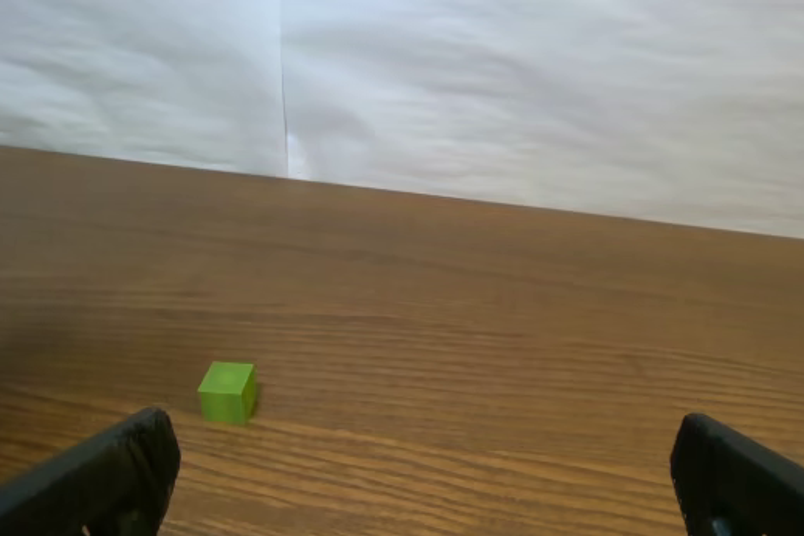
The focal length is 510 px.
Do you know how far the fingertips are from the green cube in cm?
24.1
